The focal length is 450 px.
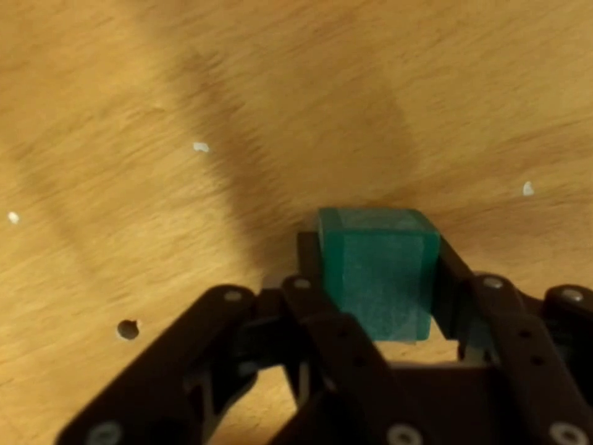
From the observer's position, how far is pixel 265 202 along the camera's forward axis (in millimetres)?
173

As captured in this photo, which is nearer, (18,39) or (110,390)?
(110,390)

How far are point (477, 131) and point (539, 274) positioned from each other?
0.061 m

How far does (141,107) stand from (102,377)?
0.399 feet

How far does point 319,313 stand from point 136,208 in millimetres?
102

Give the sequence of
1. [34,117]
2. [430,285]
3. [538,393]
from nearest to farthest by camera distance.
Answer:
[538,393], [430,285], [34,117]

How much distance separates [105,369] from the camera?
0.661 ft

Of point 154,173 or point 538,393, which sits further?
point 154,173

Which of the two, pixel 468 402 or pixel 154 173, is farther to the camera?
pixel 154 173

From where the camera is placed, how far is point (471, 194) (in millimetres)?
166

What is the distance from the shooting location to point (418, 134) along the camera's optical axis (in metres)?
0.162

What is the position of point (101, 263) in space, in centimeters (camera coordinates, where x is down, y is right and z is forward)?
(1.7, -8.0, 18.6)

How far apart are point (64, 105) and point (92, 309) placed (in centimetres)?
8.4

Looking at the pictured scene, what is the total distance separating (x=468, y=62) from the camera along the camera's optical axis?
153 millimetres

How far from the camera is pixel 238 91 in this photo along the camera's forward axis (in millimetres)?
162

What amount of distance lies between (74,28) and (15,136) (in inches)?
1.86

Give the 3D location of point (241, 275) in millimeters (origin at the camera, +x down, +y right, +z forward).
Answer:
(22, -22, 183)

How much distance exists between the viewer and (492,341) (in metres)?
0.096

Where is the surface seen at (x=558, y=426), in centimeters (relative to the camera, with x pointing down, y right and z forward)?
(3.1, 4.0, 7.0)

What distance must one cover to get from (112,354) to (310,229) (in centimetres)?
10.5

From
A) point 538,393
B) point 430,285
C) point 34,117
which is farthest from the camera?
point 34,117

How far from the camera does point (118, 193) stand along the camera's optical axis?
176 mm

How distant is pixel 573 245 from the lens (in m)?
0.169
